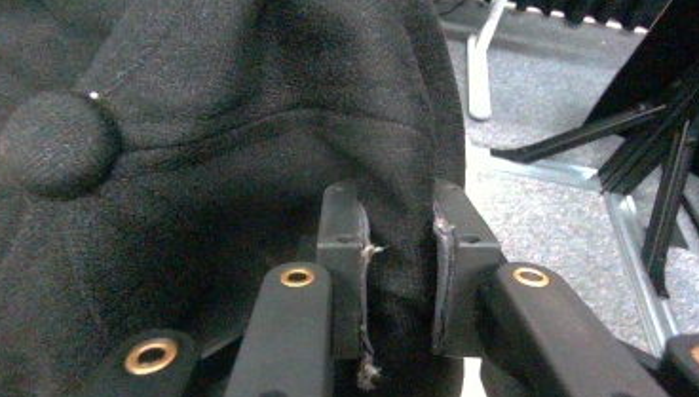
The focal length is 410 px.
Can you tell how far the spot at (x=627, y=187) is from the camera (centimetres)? I'd estimate 120.7 cm.
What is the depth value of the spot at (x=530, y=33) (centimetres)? 180.6 cm.
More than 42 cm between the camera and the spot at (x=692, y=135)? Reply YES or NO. YES
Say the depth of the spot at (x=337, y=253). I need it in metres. Its depth is about 0.077 m.
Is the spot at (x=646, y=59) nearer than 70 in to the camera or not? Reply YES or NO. YES
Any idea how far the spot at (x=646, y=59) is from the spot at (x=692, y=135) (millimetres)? Best guess: 221 mm.
